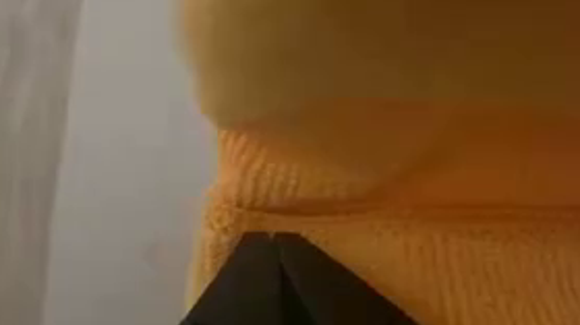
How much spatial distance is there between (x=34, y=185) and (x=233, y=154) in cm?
4.1

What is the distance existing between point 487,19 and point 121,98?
0.08 m

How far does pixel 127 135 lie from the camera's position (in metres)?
0.14

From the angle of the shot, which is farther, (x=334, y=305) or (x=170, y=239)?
(x=170, y=239)

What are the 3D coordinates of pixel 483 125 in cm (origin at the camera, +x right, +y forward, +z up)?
(3.6, 13.2, 0.7)

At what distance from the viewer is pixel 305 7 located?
0.423 ft

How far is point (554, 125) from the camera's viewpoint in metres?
0.13

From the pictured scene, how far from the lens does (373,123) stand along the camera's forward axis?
133mm

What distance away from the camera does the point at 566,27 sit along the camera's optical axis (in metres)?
0.13

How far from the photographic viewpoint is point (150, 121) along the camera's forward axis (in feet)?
0.47

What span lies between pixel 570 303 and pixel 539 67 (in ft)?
0.14

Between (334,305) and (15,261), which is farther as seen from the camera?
(15,261)

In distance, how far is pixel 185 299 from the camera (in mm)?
117

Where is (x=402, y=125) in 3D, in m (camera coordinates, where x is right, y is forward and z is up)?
(0.021, 0.132, 0.007)

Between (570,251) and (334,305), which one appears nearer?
(334,305)

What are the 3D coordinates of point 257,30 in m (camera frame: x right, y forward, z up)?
(-0.007, 0.132, 0.026)

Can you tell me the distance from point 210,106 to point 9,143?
44mm

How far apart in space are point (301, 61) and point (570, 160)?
5.3cm

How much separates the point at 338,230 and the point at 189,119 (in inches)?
1.64

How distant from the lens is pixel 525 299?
4.57 inches

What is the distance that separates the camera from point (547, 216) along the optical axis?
127 mm
